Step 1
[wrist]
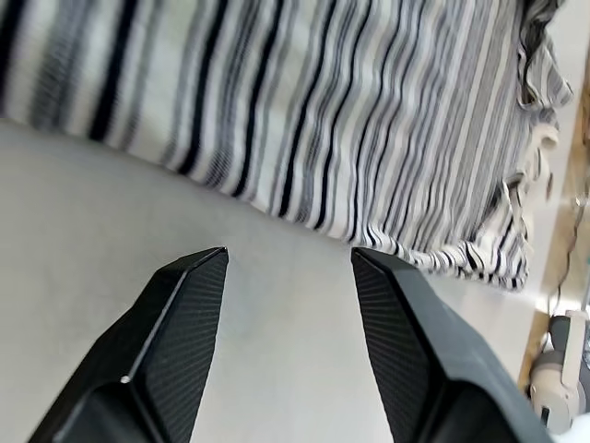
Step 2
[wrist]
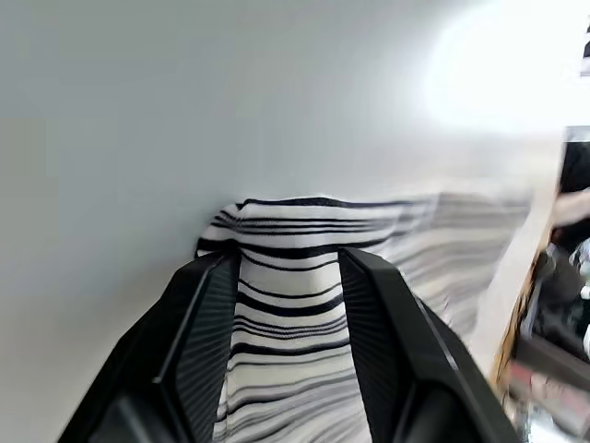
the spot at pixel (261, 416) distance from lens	0.122 metres
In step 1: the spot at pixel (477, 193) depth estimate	0.222 metres
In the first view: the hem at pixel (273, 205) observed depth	0.110 metres
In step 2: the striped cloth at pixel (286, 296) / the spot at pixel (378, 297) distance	0.052 metres
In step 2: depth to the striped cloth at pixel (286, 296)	0.110 metres
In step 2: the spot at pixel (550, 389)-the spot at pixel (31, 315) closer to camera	The spot at pixel (31, 315)
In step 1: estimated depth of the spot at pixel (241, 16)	0.084 metres
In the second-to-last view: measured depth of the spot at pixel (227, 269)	0.103 metres
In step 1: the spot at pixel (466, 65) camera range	0.185 metres
